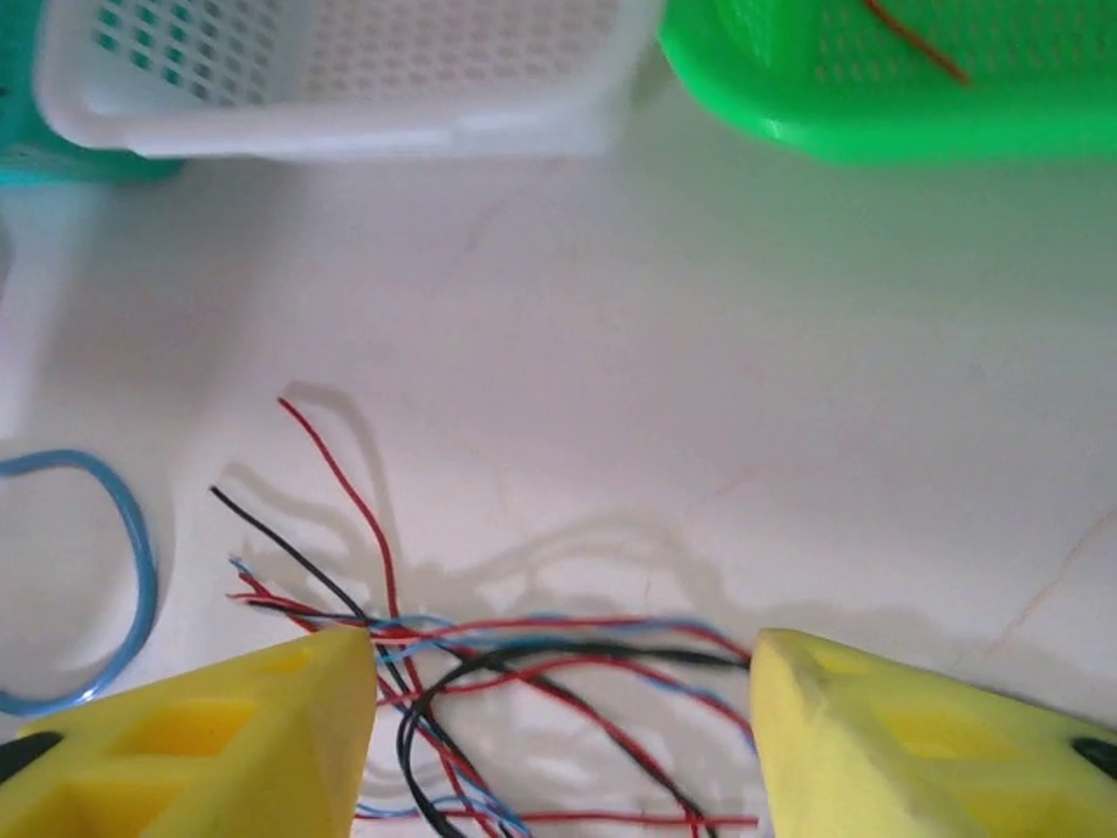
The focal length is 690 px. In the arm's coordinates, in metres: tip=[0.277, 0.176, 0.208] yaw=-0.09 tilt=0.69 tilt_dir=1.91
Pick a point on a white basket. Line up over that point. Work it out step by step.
White basket: pixel (149, 77)
Going straight down, the gripper lands at: (717, 574)
Gap right in the image ≈ -0.235 m
Gap up in the image ≈ 0.216 m
Image right, in the arm's axes = (cos(yaw), sin(yaw)) = (cos(-0.09), sin(-0.09)) = (0.996, -0.090)
Image up, in the arm's axes = (-sin(yaw), cos(yaw)) = (0.090, 0.996)
Move = gap right × image right + gap up × image up = -0.235 × (0.996, -0.090) + 0.216 × (0.090, 0.996) = (-0.215, 0.236) m
New position = tip + move = (0.277, 0.176) + (-0.215, 0.236) = (0.062, 0.412) m
Length of the move = √((-0.215)² + 0.236²) = 0.319 m
Lined up before moving (within 0.02 m)? 0.319 ≥ 0.02, so no
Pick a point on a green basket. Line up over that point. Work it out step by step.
Green basket: pixel (821, 68)
Going straight down, the gripper lands at: (717, 574)
Gap right in the image ≈ 0.048 m
Gap up in the image ≈ 0.202 m
Image right, in the arm's axes = (cos(yaw), sin(yaw)) = (cos(-0.09), sin(-0.09)) = (0.996, -0.090)
Image up, in the arm's axes = (-sin(yaw), cos(yaw)) = (0.090, 0.996)
Move = gap right × image right + gap up × image up = 0.048 × (0.996, -0.090) + 0.202 × (0.090, 0.996) = (0.066, 0.197) m
New position = tip + move = (0.277, 0.176) + (0.066, 0.197) = (0.343, 0.373) m
Length of the move = √(0.066² + 0.197²) = 0.208 m
Lined up before moving (within 0.02 m)? 0.208 ≥ 0.02, so no
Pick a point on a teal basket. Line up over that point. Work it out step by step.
Teal basket: pixel (37, 156)
Going straight down, the gripper lands at: (717, 574)
Gap right in the image ≈ -0.305 m
Gap up in the image ≈ 0.191 m
Image right, in the arm's axes = (cos(yaw), sin(yaw)) = (cos(-0.09), sin(-0.09)) = (0.996, -0.090)
Image up, in the arm's axes = (-sin(yaw), cos(yaw)) = (0.090, 0.996)
Move = gap right × image right + gap up × image up = -0.305 × (0.996, -0.090) + 0.191 × (0.090, 0.996) = (-0.287, 0.218) m
New position = tip + move = (0.277, 0.176) + (-0.287, 0.218) = (-0.010, 0.394) m
Length of the move = √((-0.287)² + 0.218²) = 0.360 m
Lined up before moving (within 0.02 m)? 0.360 ≥ 0.02, so no
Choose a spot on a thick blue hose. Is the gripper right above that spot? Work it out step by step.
Thick blue hose: pixel (63, 458)
Going straight down, the gripper lands at: (717, 574)
Gap right in the image ≈ -0.374 m
Gap up in the image ≈ 0.054 m
Image right, in the arm's axes = (cos(yaw), sin(yaw)) = (cos(-0.09), sin(-0.09)) = (0.996, -0.090)
Image up, in the arm's axes = (-sin(yaw), cos(yaw)) = (0.090, 0.996)
Move = gap right × image right + gap up × image up = -0.374 × (0.996, -0.090) + 0.054 × (0.090, 0.996) = (-0.368, 0.087) m
New position = tip + move = (0.277, 0.176) + (-0.368, 0.087) = (-0.091, 0.263) m
Length of the move = √((-0.368)² + 0.087²) = 0.378 m
Lined up (within 0.02 m)? 0.378 ≥ 0.02, so no
